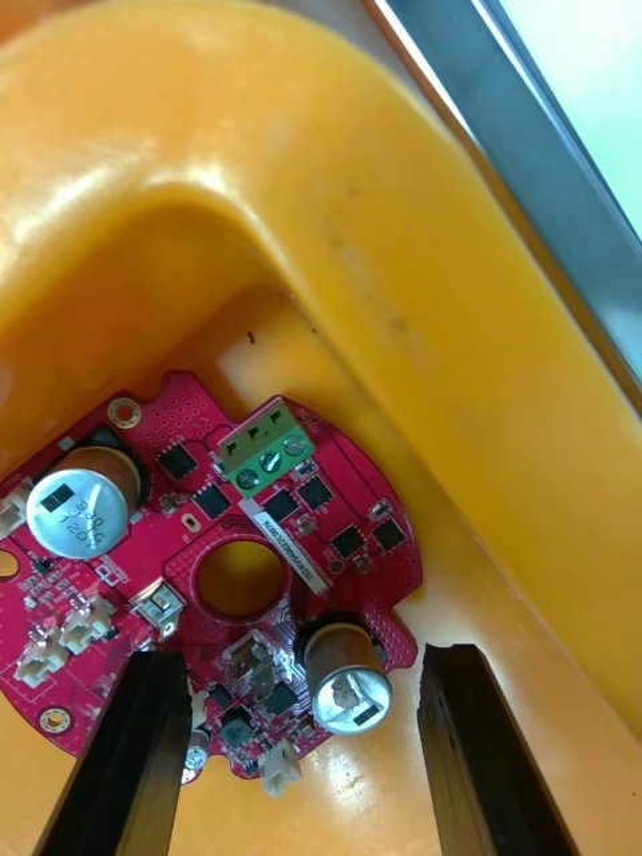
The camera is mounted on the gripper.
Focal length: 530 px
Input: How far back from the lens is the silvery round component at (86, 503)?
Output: About 3.4 inches.
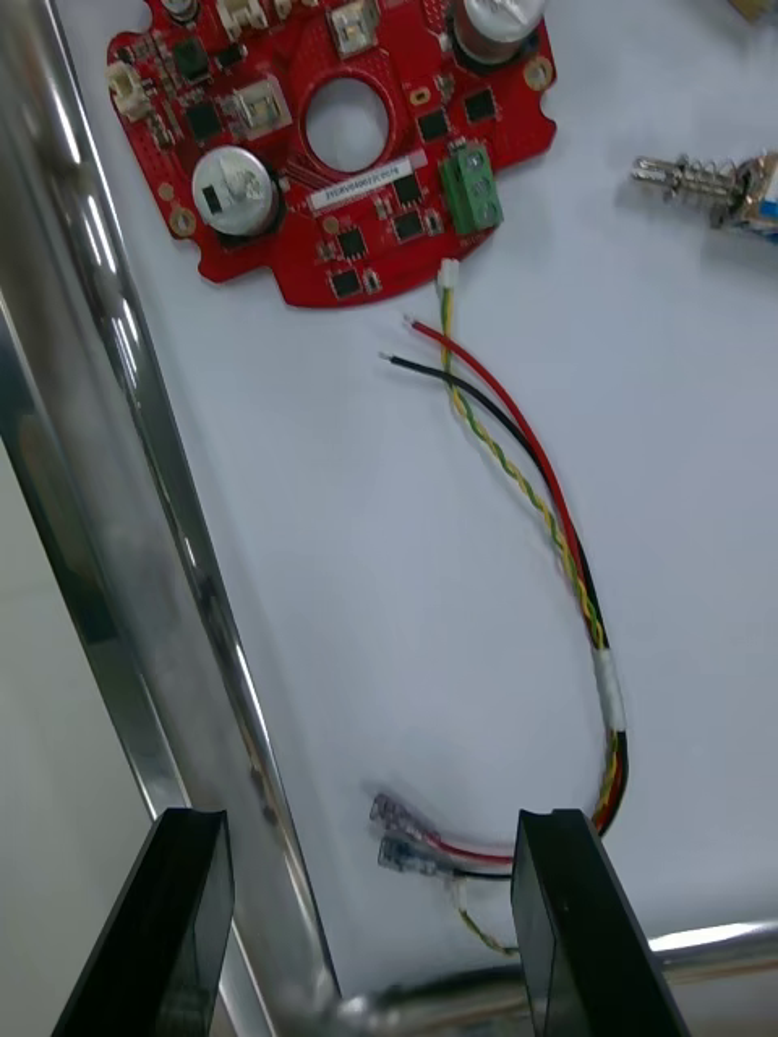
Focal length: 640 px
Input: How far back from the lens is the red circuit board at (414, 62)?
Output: About 5.2 inches.
